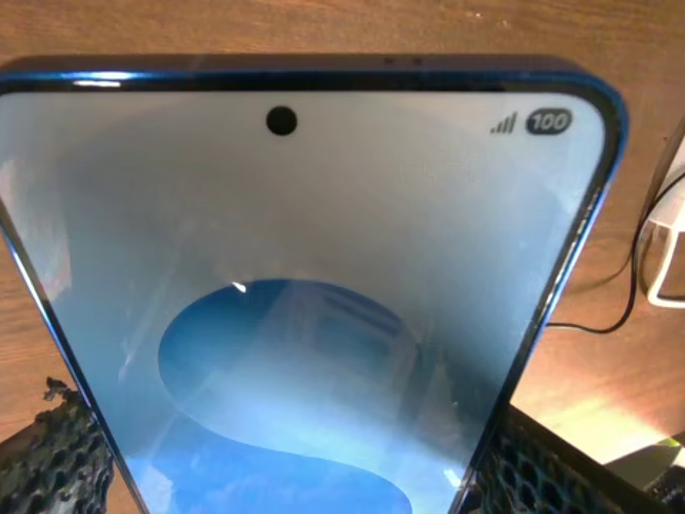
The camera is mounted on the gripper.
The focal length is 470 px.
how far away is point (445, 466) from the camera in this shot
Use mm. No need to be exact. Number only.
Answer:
94
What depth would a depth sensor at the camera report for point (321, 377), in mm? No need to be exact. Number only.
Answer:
79
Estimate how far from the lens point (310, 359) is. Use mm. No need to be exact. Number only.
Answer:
77
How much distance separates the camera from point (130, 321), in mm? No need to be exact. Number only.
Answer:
71
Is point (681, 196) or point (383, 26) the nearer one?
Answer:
point (383, 26)
